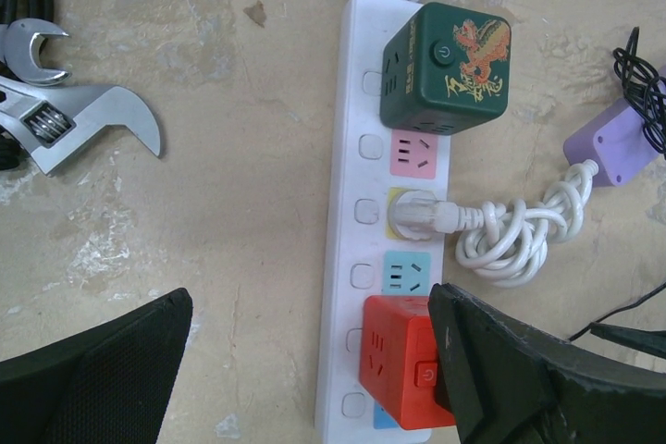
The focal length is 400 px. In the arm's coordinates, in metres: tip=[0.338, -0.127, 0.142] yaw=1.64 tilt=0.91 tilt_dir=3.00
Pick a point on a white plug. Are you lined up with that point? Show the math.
White plug: at (416, 213)
Going straight down, the gripper lands at: (276, 269)
Offset right in the image ~ 0.079 m
Offset up in the image ~ 0.037 m
Image right, in the arm's axes = (cos(yaw), sin(yaw)) = (cos(1.64), sin(1.64)) = (-0.069, 0.998)
Image up, in the arm's axes = (-sin(yaw), cos(yaw)) = (-0.998, -0.069)
Move = offset right * image right + offset up * image up = 0.079 * (-0.069, 0.998) + 0.037 * (-0.998, -0.069) = (-0.042, 0.076) m
New position = tip + move = (0.338, -0.127) + (-0.042, 0.076) = (0.296, -0.051) m
Length of the move = sqrt((-0.042)**2 + 0.076**2) = 0.087 m
Lined up (within 0.02 m)? 0.087 >= 0.02, so no
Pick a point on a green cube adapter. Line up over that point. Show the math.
Green cube adapter: at (445, 66)
Going straight down, the gripper lands at: (276, 269)
Offset right in the image ~ 0.075 m
Offset up in the image ~ 0.109 m
Image right, in the arm's axes = (cos(yaw), sin(yaw)) = (cos(1.64), sin(1.64)) = (-0.069, 0.998)
Image up, in the arm's axes = (-sin(yaw), cos(yaw)) = (-0.998, -0.069)
Move = offset right * image right + offset up * image up = 0.075 * (-0.069, 0.998) + 0.109 * (-0.998, -0.069) = (-0.114, 0.067) m
New position = tip + move = (0.338, -0.127) + (-0.114, 0.067) = (0.224, -0.060) m
Length of the move = sqrt((-0.114)**2 + 0.067**2) = 0.132 m
Lined up already (within 0.02 m)? 0.132 >= 0.02, so no
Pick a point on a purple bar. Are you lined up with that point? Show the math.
Purple bar: at (629, 129)
Going straight down, the gripper lands at: (276, 269)
Offset right in the image ~ 0.278 m
Offset up in the image ~ 0.110 m
Image right, in the arm's axes = (cos(yaw), sin(yaw)) = (cos(1.64), sin(1.64)) = (-0.069, 0.998)
Image up, in the arm's axes = (-sin(yaw), cos(yaw)) = (-0.998, -0.069)
Move = offset right * image right + offset up * image up = 0.278 * (-0.069, 0.998) + 0.110 * (-0.998, -0.069) = (-0.129, 0.270) m
New position = tip + move = (0.338, -0.127) + (-0.129, 0.270) = (0.209, 0.143) m
Length of the move = sqrt((-0.129)**2 + 0.270**2) = 0.299 m
Lined up (within 0.02 m)? 0.299 >= 0.02, so no
